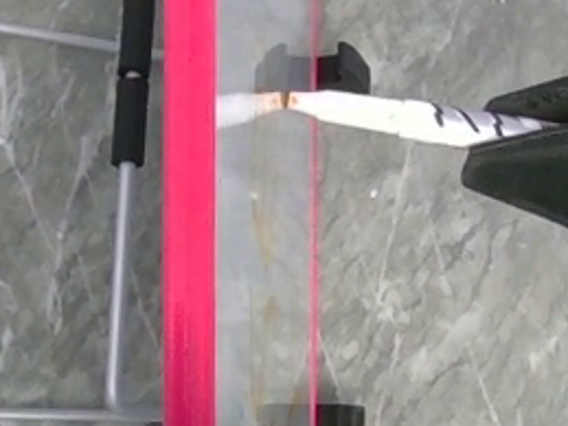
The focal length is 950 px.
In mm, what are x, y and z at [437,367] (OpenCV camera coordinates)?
(73, 74, 450)

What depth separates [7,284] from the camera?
36.7 centimetres

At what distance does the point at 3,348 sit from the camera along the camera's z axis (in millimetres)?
362

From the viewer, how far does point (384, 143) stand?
0.455 metres

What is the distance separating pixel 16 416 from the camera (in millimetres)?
359

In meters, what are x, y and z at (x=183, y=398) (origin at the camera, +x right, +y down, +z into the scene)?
(-0.011, 0.020, 0.103)

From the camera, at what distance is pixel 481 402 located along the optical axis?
459mm

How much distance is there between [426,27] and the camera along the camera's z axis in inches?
18.67

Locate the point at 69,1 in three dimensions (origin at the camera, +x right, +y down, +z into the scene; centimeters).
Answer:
(-8.8, -8.5, 39.6)

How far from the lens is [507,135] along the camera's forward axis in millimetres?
236

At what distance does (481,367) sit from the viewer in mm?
461

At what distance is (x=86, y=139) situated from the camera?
0.390 metres

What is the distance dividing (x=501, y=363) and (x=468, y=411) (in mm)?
31

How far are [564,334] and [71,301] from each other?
0.839ft
